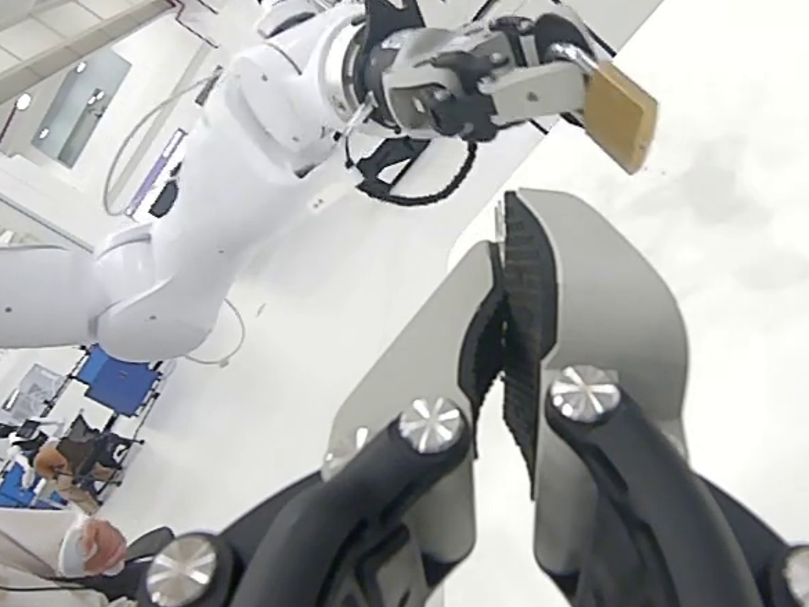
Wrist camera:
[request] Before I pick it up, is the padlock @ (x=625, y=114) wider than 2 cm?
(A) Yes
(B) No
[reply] A
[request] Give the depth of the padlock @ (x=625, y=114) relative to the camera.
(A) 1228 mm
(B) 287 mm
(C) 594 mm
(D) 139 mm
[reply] B
